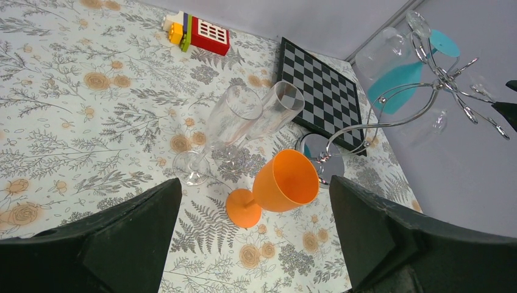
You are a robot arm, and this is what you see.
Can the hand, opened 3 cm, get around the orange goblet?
No.

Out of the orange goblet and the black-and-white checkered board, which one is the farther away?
The black-and-white checkered board.

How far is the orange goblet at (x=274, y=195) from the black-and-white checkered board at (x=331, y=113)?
Around 46.4 cm.

